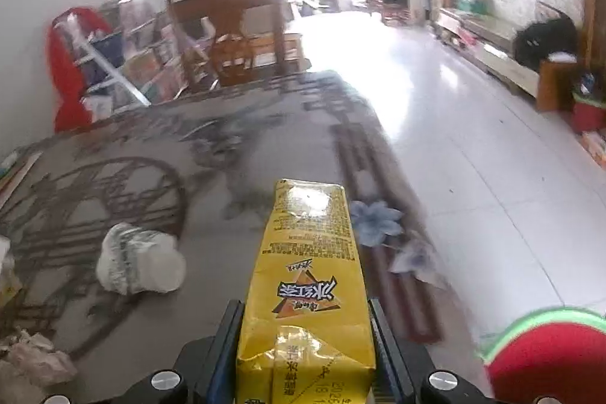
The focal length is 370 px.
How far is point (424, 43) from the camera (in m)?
3.45
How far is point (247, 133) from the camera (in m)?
0.54
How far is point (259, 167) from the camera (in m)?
0.46
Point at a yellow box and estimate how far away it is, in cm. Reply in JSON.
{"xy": [303, 360], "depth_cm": 9.4}
